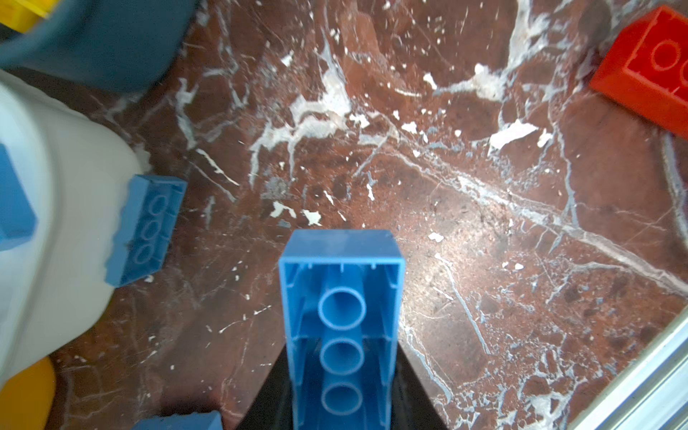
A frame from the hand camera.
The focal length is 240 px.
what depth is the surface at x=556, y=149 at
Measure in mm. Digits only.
147
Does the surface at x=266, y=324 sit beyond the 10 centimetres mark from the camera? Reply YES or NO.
YES.
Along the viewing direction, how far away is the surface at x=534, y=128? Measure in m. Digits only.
0.147
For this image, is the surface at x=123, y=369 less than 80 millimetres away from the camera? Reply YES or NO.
NO.
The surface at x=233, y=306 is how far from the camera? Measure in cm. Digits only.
17.2
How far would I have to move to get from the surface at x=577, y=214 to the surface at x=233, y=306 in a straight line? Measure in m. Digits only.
0.234
